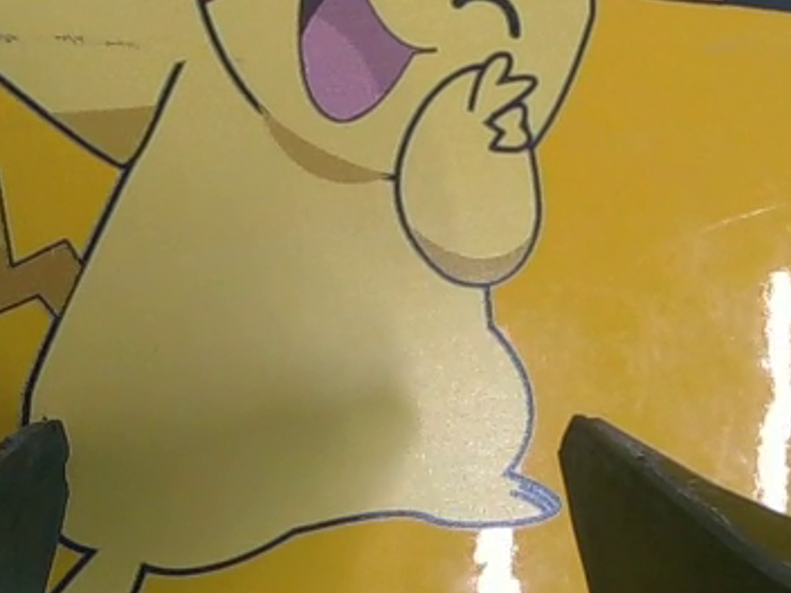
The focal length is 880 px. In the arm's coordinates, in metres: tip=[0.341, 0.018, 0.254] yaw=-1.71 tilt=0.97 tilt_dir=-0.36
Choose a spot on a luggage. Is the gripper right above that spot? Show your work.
Luggage: at (275, 311)
Where the gripper would land: (281, 414)
Gap right in the picture: about -0.001 m
Gap up in the picture: about 0.020 m
Picture right, in the arm's axes = (cos(yaw), sin(yaw)) = (cos(-1.71), sin(-1.71)) = (-0.139, -0.990)
Picture up, in the arm's axes = (-sin(yaw), cos(yaw)) = (0.990, -0.139)
Move = gap right * picture right + gap up * picture up = -0.001 * (-0.139, -0.990) + 0.020 * (0.990, -0.139) = (0.020, -0.002) m
New position = tip + move = (0.341, 0.018) + (0.020, -0.002) = (0.361, 0.016) m
Distance to move = sqrt(0.020^2 + (-0.002)^2) = 0.02010 m
Lined up (within 0.02 m)? 0.02010 >= 0.02, so no
